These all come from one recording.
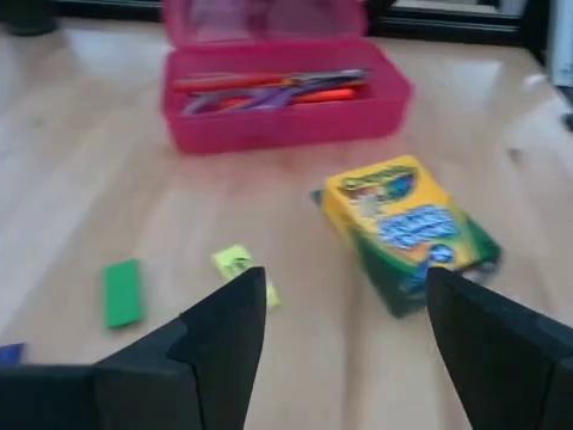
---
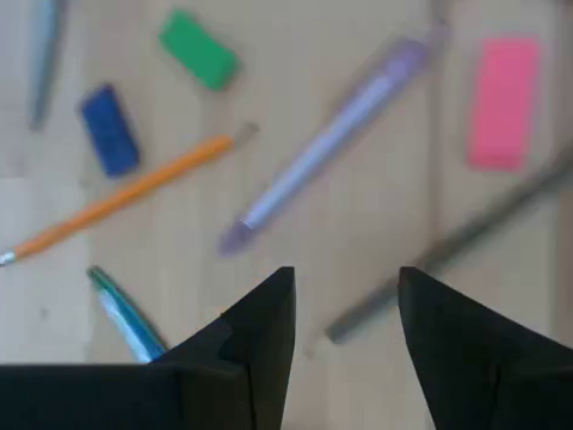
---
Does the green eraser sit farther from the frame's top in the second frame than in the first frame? no
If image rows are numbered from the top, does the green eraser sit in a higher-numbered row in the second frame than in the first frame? no
